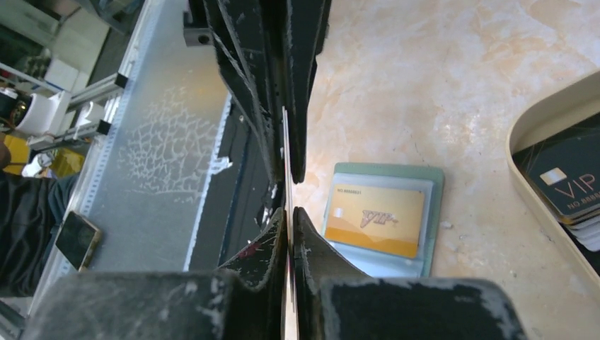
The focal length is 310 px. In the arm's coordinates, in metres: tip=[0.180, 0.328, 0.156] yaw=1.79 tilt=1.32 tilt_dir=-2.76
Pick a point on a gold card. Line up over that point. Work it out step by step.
Gold card: at (373, 219)
Where the gripper would land: (381, 251)
Error right in the picture ≈ -0.003 m
Error up in the picture ≈ 0.027 m
Picture right, in the arm's axes = (cos(yaw), sin(yaw)) = (cos(1.79), sin(1.79)) = (-0.217, 0.976)
Picture up, in the arm's axes = (-sin(yaw), cos(yaw)) = (-0.976, -0.217)
Move = error right × picture right + error up × picture up = -0.003 × (-0.217, 0.976) + 0.027 × (-0.976, -0.217) = (-0.026, -0.009) m
New position = tip + move = (0.180, 0.328) + (-0.026, -0.009) = (0.154, 0.319) m
Length of the move = √((-0.026)² + (-0.009)²) = 0.028 m
Lined up before the move (within 0.02 m)? 0.028 ≥ 0.02, so no
